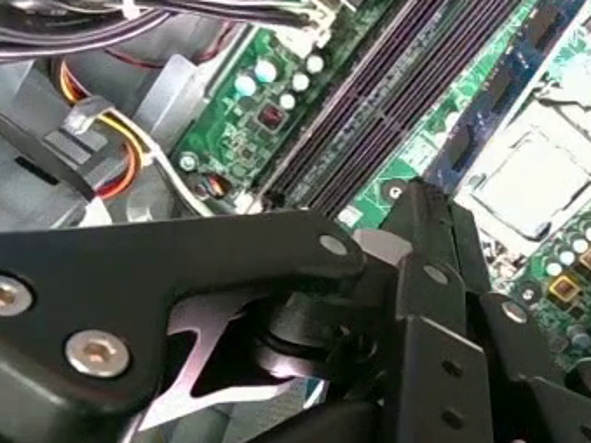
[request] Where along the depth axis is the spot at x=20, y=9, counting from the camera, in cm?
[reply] About 20.9 centimetres.
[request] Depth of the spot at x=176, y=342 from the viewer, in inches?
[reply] About 3.9 inches.
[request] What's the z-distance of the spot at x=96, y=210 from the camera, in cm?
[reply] About 23.9 centimetres.
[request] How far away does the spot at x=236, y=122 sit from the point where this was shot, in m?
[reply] About 0.283 metres.
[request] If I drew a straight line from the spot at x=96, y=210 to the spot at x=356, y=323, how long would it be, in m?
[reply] About 0.150 metres.
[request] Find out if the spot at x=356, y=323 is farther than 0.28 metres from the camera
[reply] No.
